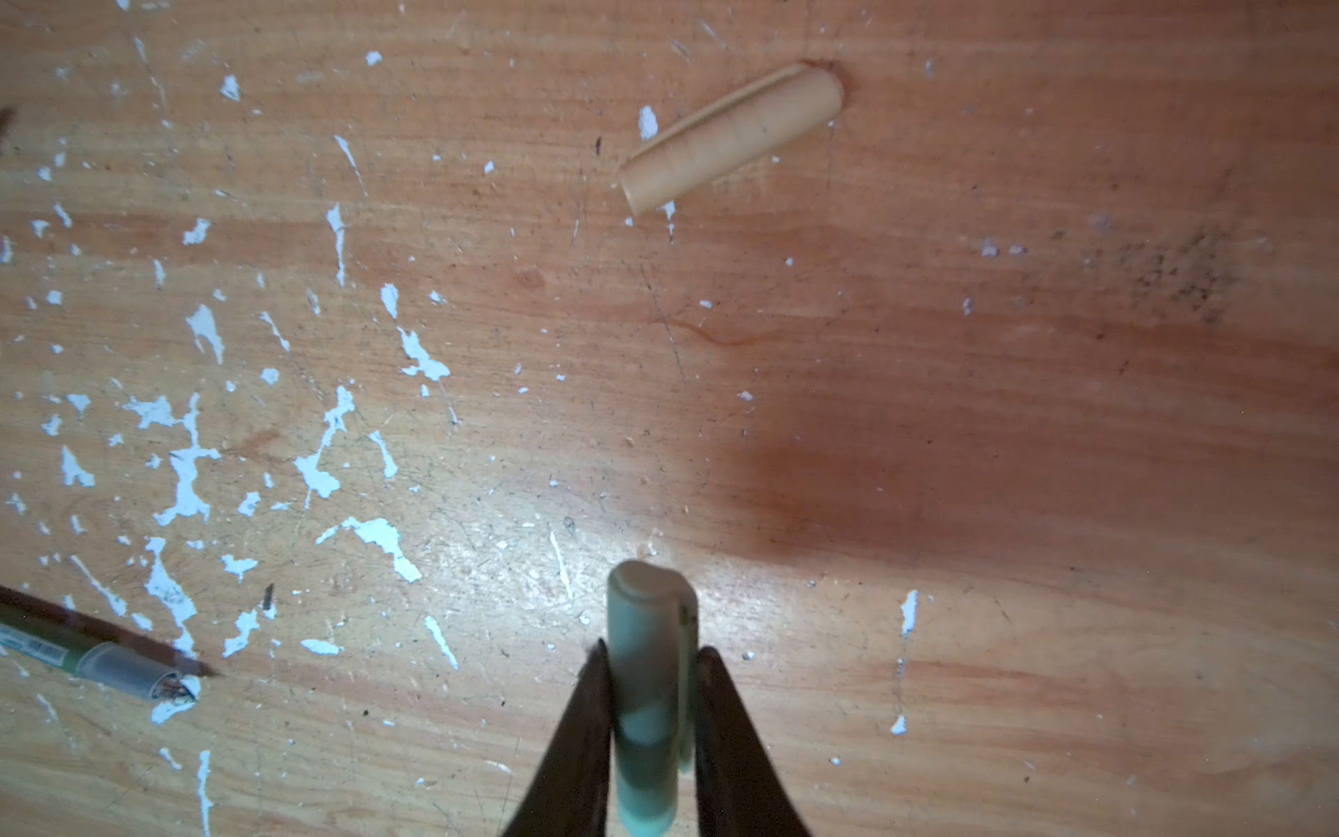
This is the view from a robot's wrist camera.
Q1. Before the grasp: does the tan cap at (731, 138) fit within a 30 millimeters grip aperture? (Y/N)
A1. Y

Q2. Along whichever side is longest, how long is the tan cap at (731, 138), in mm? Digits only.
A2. 58

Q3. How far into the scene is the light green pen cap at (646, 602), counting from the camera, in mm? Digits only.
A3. 81

